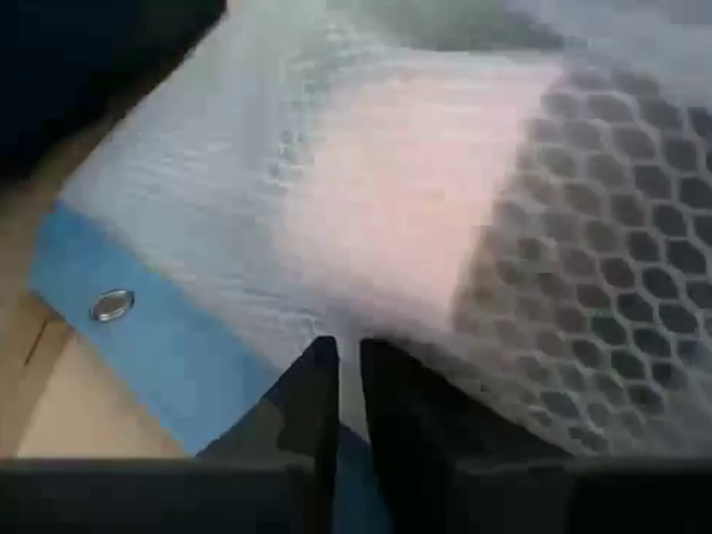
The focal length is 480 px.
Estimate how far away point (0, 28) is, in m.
0.161
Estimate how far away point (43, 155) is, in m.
0.207
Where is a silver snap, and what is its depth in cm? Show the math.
Location: (113, 306)
Edge pixels: (91, 315), (134, 294)
Apparent size = sqrt((134 - 91)^2 + (315 - 294)^2) = 48 px
Real size: about 1.4 cm
Distance from the camera = focal length * real size / apparent size = 480 * 1.4 / 48 = 14.0 cm
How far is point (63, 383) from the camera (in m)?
0.137
